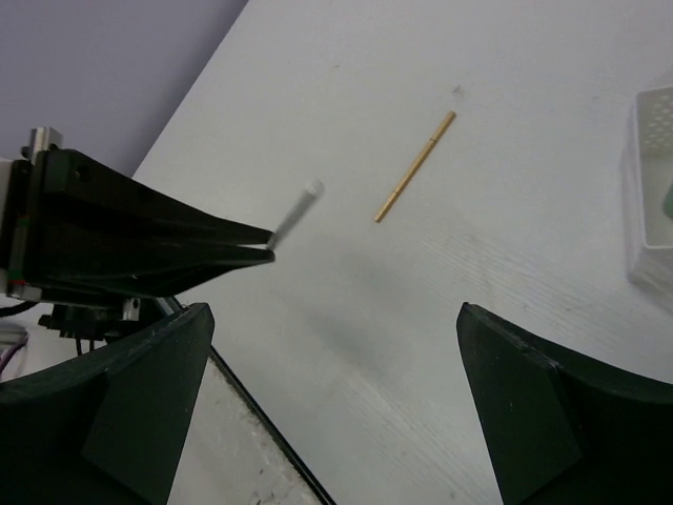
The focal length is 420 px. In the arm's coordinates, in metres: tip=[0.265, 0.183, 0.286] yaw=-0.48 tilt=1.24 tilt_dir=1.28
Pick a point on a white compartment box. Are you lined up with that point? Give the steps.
White compartment box: at (648, 153)
Going straight down, the gripper lands at: (482, 361)
Offset right in the picture ≈ 0.161 m
Offset up in the picture ≈ 0.169 m
Picture right, in the arm's axes = (cos(yaw), sin(yaw)) = (cos(-0.48), sin(-0.48)) = (0.887, -0.462)
Picture up, in the arm's axes = (-sin(yaw), cos(yaw)) = (0.462, 0.887)
Move = offset right × picture right + offset up × picture up = 0.161 × (0.887, -0.462) + 0.169 × (0.462, 0.887) = (0.221, 0.076) m
New position = tip + move = (0.265, 0.183) + (0.221, 0.076) = (0.486, 0.259) m
Length of the move = √(0.221² + 0.076²) = 0.234 m
Lined up (within 0.02 m)? 0.234 ≥ 0.02, so no
